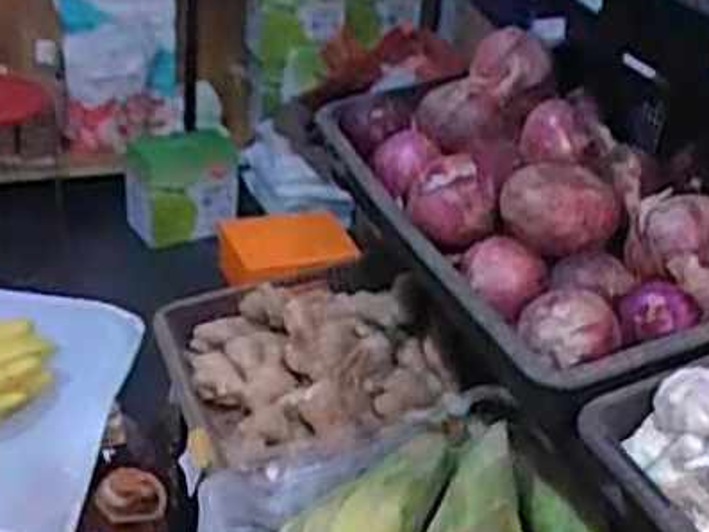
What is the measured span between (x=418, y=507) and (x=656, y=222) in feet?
1.103

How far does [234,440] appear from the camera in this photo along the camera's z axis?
1185mm

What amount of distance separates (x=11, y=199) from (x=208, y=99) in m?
0.610

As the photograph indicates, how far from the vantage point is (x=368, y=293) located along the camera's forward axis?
1.318 meters

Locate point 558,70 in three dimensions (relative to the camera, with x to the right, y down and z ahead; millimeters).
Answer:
(222, -213, 1172)

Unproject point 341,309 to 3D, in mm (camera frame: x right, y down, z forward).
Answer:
(-15, 52, 1267)

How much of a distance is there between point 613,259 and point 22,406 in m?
0.940

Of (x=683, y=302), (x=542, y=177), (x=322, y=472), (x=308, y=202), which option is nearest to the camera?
(x=683, y=302)

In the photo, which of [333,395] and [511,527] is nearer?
[511,527]

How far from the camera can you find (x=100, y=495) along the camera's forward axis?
152.6 cm

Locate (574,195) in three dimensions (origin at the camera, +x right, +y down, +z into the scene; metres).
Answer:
(0.206, -0.066, 1.005)

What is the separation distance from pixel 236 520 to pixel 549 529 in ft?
0.976

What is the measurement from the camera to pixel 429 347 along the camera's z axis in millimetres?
1204

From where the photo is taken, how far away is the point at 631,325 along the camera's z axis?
909mm

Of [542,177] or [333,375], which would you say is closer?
[542,177]

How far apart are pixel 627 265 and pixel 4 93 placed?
182.1 centimetres

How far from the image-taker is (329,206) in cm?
255.6

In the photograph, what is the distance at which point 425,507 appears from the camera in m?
0.954

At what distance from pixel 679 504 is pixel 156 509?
94.9 centimetres

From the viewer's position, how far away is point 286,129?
2.805 m

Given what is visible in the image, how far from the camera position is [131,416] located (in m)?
1.677

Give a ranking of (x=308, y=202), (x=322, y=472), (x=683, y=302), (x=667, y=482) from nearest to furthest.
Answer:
(x=667, y=482) < (x=683, y=302) < (x=322, y=472) < (x=308, y=202)
